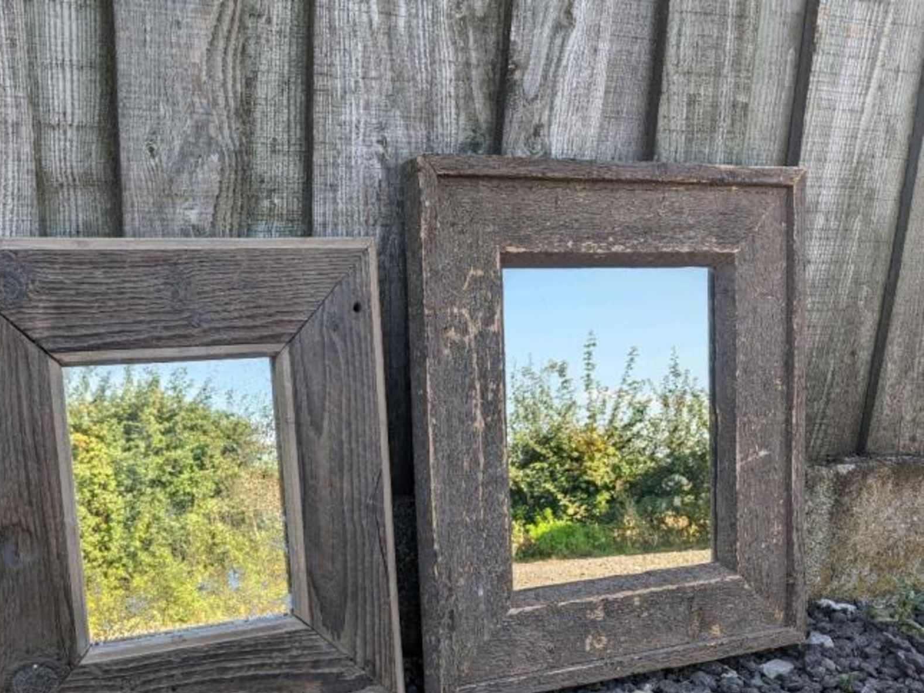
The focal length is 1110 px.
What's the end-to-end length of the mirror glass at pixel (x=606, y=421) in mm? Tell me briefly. I'd say 257 millimeters.
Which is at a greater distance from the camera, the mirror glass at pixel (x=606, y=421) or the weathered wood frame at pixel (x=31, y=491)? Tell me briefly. My answer is the mirror glass.
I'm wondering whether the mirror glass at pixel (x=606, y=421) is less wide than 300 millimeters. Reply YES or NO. YES
